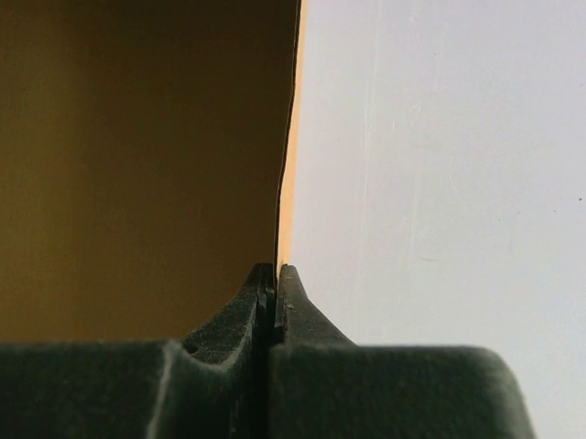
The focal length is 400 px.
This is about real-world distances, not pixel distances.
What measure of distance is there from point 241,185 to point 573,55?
0.422 m

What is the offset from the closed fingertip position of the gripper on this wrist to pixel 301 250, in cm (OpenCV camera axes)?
(1.7, 2.1, 38.5)

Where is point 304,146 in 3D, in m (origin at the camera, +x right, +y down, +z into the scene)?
(0.015, -0.095, 0.519)

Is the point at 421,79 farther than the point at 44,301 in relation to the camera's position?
Yes

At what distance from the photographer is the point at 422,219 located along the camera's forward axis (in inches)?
18.89

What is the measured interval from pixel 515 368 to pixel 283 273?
447mm

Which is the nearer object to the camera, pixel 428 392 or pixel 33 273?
pixel 428 392

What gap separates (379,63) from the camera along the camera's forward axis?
18.96 inches

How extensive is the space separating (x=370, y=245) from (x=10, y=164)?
39.9 centimetres

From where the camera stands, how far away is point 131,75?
179 mm

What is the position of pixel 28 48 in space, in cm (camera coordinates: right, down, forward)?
(-12.4, -8.0, 18.5)

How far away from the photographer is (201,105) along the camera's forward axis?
0.178 m

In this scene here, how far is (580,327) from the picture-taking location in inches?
17.15

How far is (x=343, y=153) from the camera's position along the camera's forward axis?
20.01 inches

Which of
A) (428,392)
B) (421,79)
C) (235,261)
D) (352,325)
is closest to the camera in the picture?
(428,392)

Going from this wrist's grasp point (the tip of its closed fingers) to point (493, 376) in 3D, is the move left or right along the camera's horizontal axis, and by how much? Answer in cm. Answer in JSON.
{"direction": "right", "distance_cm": 2.2}

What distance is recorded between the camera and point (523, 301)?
1.472 feet

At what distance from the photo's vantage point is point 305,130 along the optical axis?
51.5 cm

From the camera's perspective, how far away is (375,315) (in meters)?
0.511

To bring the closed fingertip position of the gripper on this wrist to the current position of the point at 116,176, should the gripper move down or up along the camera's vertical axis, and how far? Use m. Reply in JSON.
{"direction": "up", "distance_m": 0.040}

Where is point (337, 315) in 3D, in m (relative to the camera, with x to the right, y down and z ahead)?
(0.059, 0.128, 0.527)

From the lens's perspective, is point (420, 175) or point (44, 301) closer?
point (44, 301)

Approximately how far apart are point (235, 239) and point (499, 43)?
0.410 m

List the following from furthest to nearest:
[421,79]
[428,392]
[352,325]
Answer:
[352,325]
[421,79]
[428,392]

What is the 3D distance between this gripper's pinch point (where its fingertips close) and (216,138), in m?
0.069

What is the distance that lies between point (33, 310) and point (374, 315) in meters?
0.405

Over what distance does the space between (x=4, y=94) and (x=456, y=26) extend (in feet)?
1.460
